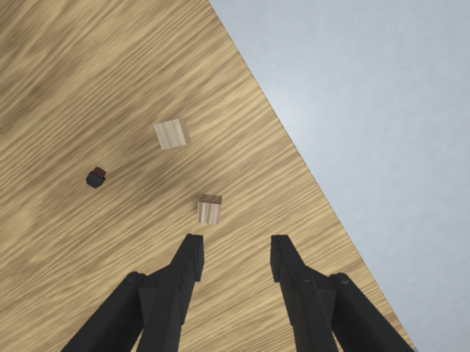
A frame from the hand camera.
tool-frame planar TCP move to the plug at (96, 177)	left: 0.183 m, up: 0.000 m
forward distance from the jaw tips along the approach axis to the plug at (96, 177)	0.147 m
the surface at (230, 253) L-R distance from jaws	left: 0.009 m
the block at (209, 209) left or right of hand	left
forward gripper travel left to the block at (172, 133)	0.128 m
